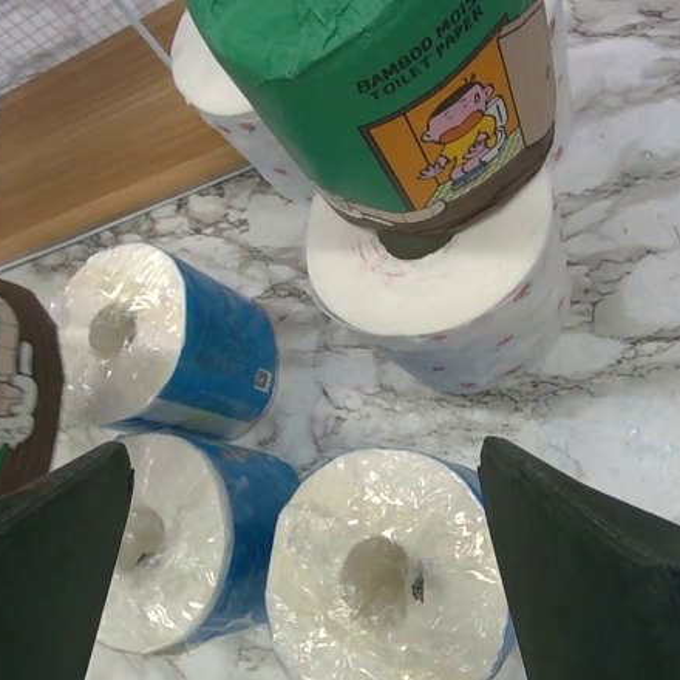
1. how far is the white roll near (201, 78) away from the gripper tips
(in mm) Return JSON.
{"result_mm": 278}
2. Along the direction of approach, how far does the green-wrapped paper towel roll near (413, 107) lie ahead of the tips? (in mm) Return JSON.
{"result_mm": 100}
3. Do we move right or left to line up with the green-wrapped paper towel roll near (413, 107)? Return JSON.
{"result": "right"}
